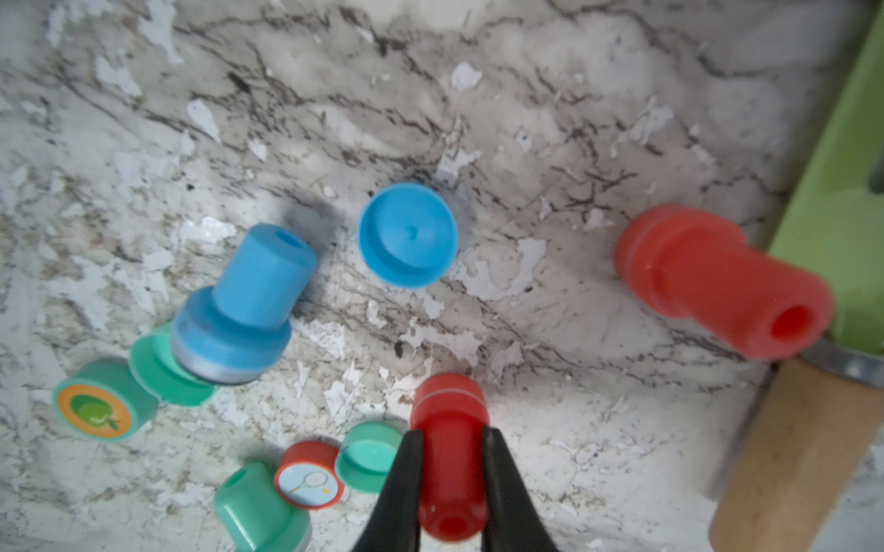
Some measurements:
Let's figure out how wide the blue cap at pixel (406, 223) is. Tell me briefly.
Close to 0.026 metres.
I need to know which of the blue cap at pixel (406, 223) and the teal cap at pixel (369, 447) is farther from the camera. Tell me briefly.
The teal cap is further.
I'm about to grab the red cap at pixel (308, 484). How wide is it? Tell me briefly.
Around 0.023 metres, I'd say.
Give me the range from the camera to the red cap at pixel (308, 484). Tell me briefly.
That's 0.118 metres.
